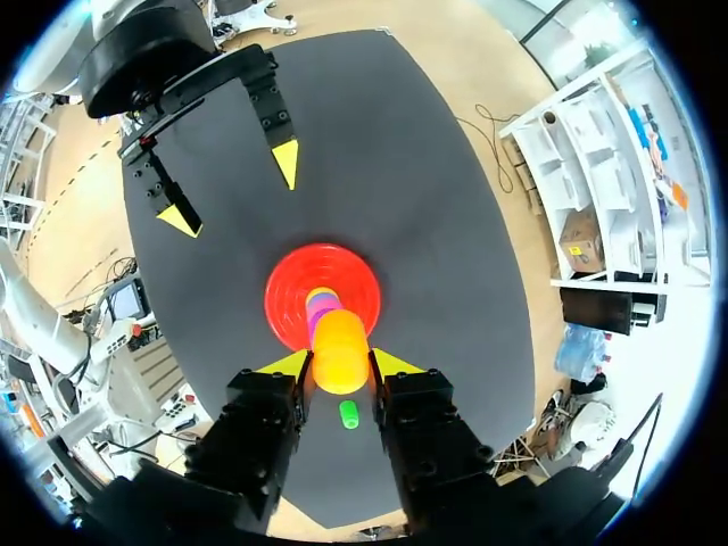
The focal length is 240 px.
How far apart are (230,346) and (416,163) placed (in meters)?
0.442

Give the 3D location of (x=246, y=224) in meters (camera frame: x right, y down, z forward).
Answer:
(-0.160, -0.064, 0.345)

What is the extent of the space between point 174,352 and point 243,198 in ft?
0.981

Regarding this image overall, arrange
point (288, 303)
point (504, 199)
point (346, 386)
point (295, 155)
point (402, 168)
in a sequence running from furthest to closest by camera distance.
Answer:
point (504, 199)
point (402, 168)
point (288, 303)
point (295, 155)
point (346, 386)

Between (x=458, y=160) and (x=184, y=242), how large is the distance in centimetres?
51.2

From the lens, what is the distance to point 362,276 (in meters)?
0.346

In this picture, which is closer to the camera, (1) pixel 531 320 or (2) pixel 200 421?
(2) pixel 200 421

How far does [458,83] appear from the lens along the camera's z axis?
1161 mm

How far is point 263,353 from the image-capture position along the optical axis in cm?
35.0

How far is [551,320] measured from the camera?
126.7 centimetres

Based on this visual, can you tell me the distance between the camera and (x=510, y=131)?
42.91 inches

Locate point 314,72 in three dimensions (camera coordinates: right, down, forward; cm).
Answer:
(-6.9, -38.1, 35.5)

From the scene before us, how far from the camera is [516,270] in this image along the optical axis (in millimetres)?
416

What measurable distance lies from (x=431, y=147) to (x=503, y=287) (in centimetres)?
30.5

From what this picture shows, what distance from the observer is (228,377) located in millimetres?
341

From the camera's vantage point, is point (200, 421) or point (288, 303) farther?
point (200, 421)

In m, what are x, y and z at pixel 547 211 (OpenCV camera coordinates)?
(1.230, -0.342, 1.090)

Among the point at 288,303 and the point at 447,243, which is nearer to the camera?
the point at 288,303

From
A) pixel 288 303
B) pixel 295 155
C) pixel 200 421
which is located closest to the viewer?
pixel 295 155

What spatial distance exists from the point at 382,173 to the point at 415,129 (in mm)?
123

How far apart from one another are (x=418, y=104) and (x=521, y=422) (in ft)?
2.778

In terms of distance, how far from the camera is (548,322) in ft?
4.150

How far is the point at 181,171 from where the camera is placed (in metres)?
0.325
